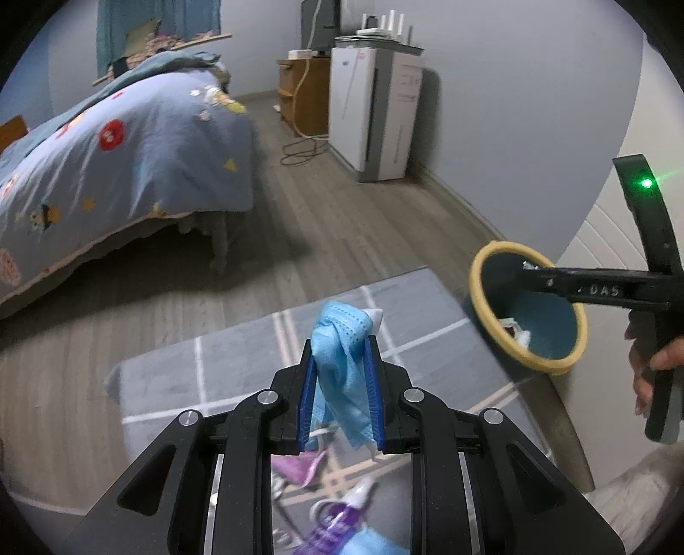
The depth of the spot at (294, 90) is 46.3 in.
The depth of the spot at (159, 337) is 21.3 in.
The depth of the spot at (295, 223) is 33.2 in.
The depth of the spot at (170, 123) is 15.9 in.
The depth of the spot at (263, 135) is 55.9 in.
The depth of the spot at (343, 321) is 5.0 in.
